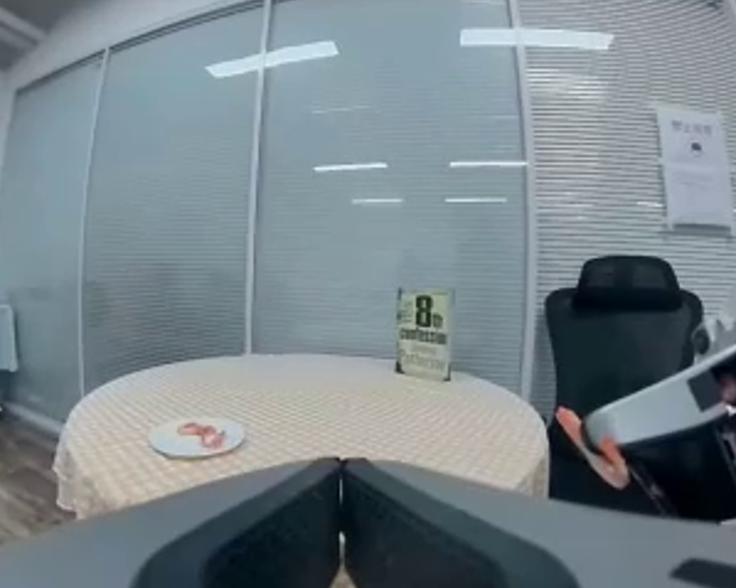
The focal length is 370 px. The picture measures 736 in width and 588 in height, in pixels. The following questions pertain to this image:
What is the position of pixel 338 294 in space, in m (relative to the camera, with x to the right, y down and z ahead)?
(-0.114, 0.000, 1.443)

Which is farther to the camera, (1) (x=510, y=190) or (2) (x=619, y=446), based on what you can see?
(1) (x=510, y=190)

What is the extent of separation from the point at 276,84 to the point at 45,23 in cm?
228.8

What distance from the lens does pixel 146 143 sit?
5.287 feet

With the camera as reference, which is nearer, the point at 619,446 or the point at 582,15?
the point at 619,446

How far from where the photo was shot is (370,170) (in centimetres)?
141.3

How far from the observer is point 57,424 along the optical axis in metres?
1.761

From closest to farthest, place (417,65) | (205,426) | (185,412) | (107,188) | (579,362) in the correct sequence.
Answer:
(205,426) < (185,412) < (579,362) < (417,65) < (107,188)

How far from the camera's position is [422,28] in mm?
1362

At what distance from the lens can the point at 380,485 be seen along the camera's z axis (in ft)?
0.302

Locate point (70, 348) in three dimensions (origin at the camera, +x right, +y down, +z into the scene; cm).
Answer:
(-168.7, 32.9, 173.1)

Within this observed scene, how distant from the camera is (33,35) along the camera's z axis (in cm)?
172.3

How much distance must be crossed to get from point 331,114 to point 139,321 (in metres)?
1.332

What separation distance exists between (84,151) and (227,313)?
1.377 metres

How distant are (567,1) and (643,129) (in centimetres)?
63.5

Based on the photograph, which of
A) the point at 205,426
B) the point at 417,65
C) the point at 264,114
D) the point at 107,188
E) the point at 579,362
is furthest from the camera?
the point at 107,188

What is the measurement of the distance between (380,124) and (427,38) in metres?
0.438

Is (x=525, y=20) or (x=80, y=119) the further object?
(x=80, y=119)

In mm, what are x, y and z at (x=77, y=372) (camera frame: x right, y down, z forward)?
(-1630, 468, 1724)

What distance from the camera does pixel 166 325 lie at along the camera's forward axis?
159.1 cm

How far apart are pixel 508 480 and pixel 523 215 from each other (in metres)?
1.062

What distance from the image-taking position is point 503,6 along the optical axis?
51.11 inches

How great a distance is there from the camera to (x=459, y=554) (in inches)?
2.67
